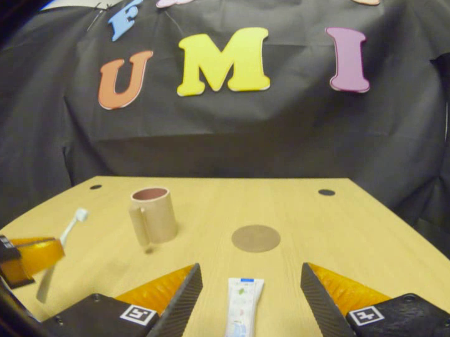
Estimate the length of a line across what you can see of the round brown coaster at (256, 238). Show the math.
Actual span ≈ 9.2 cm
Opposite edges: (231, 238), (280, 238)
Span in pixels = 280 − 231 = 49 px
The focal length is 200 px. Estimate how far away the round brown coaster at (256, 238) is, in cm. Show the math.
Distance = focal length × actual span / span in pixels = 200 × 9.2 / 49 = 37.6 cm
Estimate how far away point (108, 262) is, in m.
0.25
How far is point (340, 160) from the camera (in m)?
0.69
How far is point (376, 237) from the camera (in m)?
0.33
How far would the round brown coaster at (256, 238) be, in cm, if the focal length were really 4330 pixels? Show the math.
Distance = focal length × actual span / span in pixels = 4330 × 9.2 / 49 = 813.0 cm
